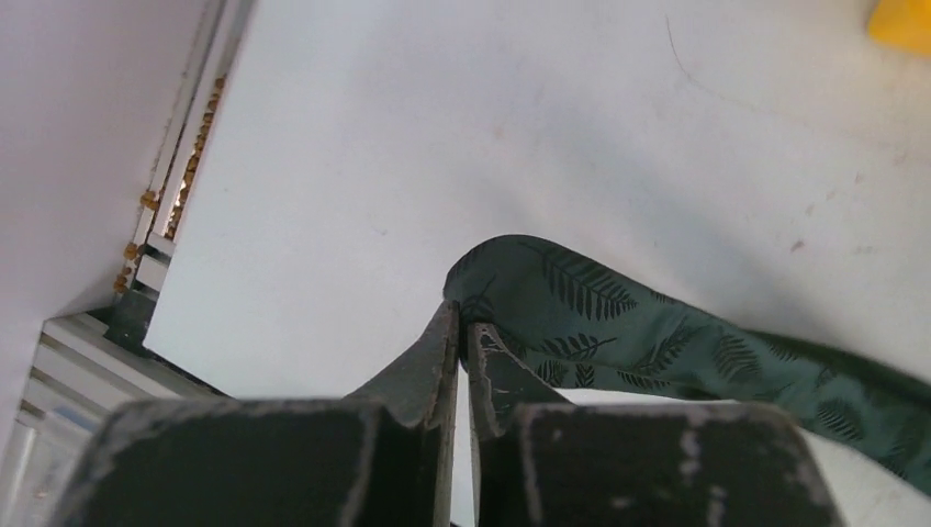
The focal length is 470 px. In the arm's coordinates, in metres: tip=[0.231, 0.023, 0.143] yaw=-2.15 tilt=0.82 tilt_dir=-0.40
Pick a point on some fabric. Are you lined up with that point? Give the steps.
Fabric: at (748, 367)
Going straight down, the gripper lands at: (504, 276)
Error right in the image ~ 0.132 m
Error up in the image ~ -0.044 m
Image right, in the arm's axes = (cos(yaw), sin(yaw)) = (cos(-2.15), sin(-2.15)) = (-0.547, -0.837)
Image up, in the arm's axes = (-sin(yaw), cos(yaw)) = (0.837, -0.547)
Move = error right * image right + error up * image up = 0.132 * (-0.547, -0.837) + (-0.044) * (0.837, -0.547) = (-0.109, -0.086) m
Goal = tip + move = (0.231, 0.023) + (-0.109, -0.086) = (0.122, -0.063) m
Distance to move = sqrt((-0.109)**2 + (-0.086)**2) = 0.139 m
Lined up (within 0.02 m)? 0.139 >= 0.02, so no
